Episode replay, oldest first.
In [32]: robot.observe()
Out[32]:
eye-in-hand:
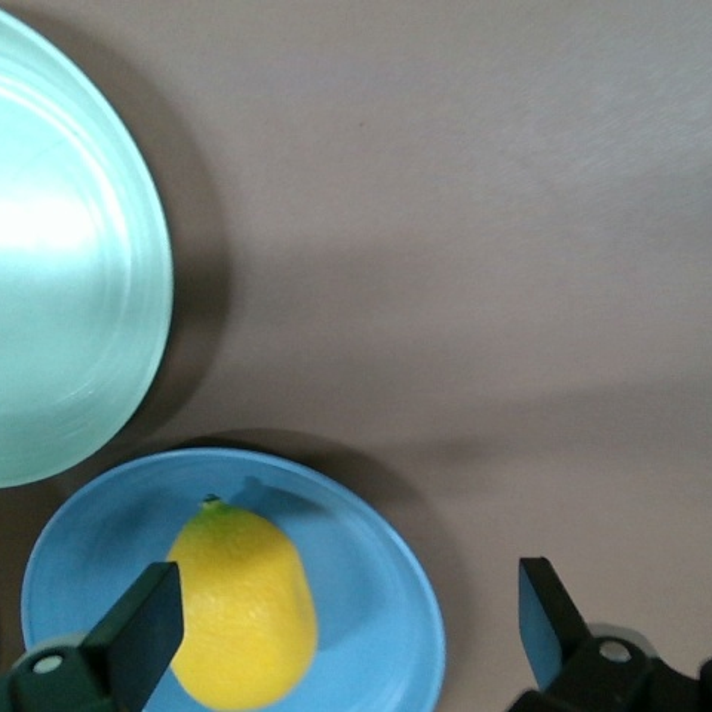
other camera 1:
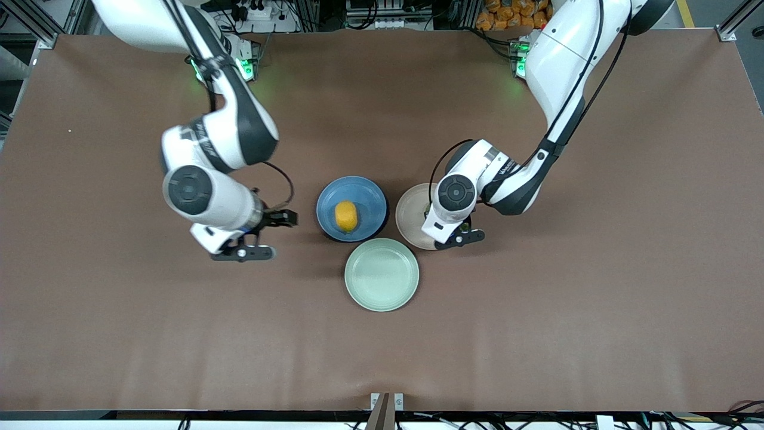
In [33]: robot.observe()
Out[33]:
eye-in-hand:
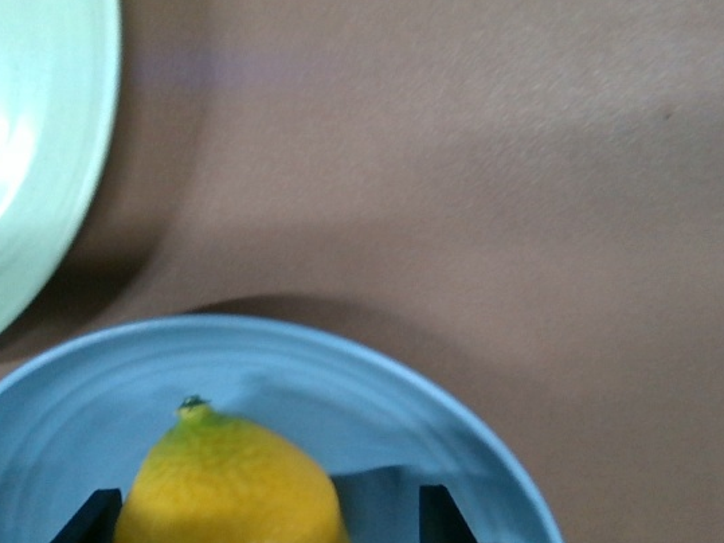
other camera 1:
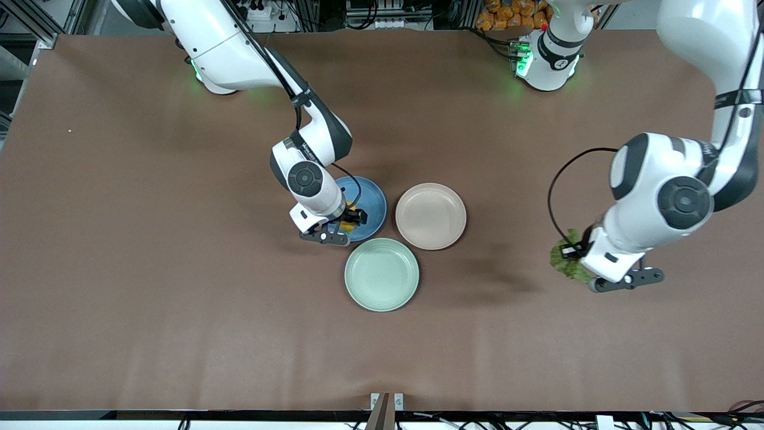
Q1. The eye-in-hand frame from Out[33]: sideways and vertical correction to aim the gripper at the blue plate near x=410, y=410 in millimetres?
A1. right 39 millimeters; up 34 millimeters

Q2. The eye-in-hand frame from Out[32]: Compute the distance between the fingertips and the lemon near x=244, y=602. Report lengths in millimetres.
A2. about 85 millimeters

